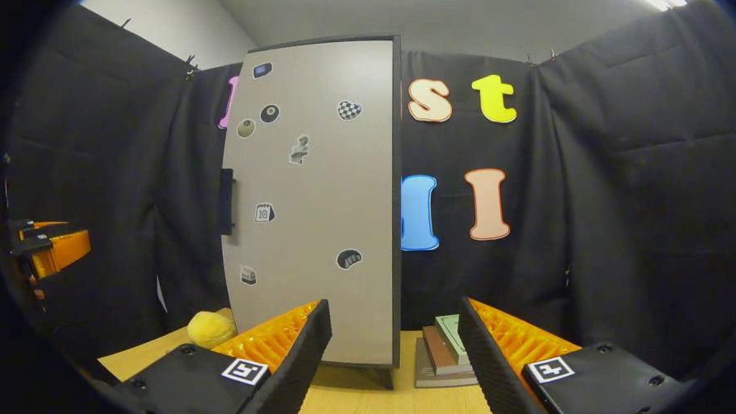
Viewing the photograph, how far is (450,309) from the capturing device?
0.95 m

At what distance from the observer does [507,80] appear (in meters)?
0.93

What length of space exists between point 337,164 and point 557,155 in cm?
85.0

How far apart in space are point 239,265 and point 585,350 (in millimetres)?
579

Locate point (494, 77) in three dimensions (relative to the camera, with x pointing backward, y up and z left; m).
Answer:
(-0.938, 0.648, -0.549)

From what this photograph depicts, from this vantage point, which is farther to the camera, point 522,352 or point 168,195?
point 168,195

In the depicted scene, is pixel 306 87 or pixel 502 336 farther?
pixel 306 87

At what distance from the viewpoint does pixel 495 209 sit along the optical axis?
0.92 meters

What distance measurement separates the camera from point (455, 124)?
952mm

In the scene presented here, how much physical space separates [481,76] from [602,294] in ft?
3.63

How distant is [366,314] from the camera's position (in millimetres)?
471

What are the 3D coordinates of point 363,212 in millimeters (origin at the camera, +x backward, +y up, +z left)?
(-472, -11, 8)

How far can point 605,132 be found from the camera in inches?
22.44

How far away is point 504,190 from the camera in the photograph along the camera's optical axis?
3.015ft

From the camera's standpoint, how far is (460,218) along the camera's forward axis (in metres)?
0.94

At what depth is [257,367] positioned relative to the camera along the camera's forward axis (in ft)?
0.24

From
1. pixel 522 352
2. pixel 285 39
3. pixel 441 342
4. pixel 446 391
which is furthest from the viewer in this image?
pixel 285 39

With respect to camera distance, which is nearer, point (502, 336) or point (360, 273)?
point (502, 336)

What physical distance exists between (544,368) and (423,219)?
0.89m

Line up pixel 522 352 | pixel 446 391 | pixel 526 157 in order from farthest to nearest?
pixel 526 157, pixel 446 391, pixel 522 352

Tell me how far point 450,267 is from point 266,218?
2.367 feet

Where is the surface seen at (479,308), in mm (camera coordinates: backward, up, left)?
(-126, -64, -60)

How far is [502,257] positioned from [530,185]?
344 millimetres
